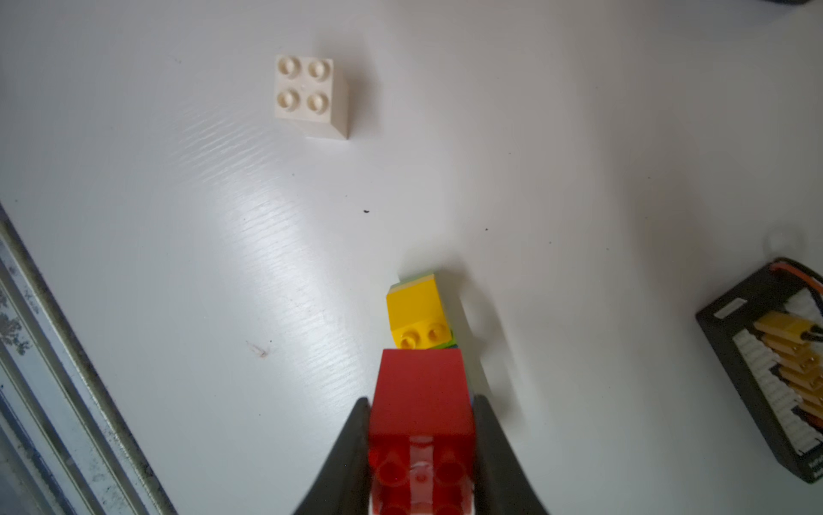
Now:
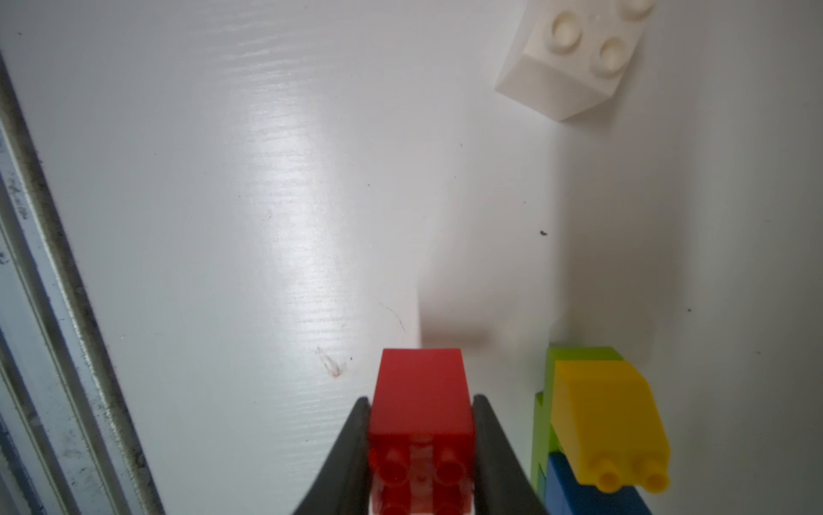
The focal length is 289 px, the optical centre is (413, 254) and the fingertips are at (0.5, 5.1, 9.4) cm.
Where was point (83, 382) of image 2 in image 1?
[95, 418]
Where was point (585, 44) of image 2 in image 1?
[302, 102]
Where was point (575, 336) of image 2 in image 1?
[411, 268]
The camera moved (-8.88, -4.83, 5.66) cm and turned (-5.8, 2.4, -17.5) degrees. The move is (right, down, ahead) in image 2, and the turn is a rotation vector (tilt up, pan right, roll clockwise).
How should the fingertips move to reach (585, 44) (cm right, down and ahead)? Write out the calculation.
Match in image 1: (302, 102)
Lens distortion: small
Without the rotation = (302, 102) rotated by (5.8, -2.4, 17.5) degrees = (340, 29)
Disparity in x = 340 - 585 = -245 px
Pixels from centre = 340 - 413 = -73 px
Depth = (focal length * move right - pixels from centre * move ahead) / disparity = (289 * (-8.88) - (-73) * 5.66) / (-245) = (-2566.32 - (-413.18)) / (-245) = -2153.14 / (-245) = 8.8 cm
Right of the camera ~ 5.3 cm
Down from the camera ~ -6.0 cm
Offset = (right, down, depth) - fingertips = (5.3, -6.0, 8.8) - (0.5, 5.1, 9.4) = (4.8, -11.1, -0.6) cm
Between the fingers? no
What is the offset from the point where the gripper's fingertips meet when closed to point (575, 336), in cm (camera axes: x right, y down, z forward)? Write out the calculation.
Match in image 1: (411, 268)
Lens distortion: small
Without the rotation = (411, 268) rotated by (5.8, -2.4, 17.5) degrees = (399, 236)
Disparity in x = 399 - 575 = -176 px
Pixels from centre = 399 - 413 = -14 px
Depth = (focal length * move right - pixels from centre * move ahead) / disparity = (289 * (-8.88) - (-14) * 5.66) / (-176) = (-2566.32 - (-79.24)) / (-176) = -2487.08 / (-176) = 14.1 cm
Right of the camera ~ 7.9 cm
Down from the camera ~ 3.7 cm
Offset = (right, down, depth) - fingertips = (7.9, 3.7, 14.1) - (0.5, 5.1, 9.4) = (7.4, -1.4, 4.7) cm
Between the fingers? no
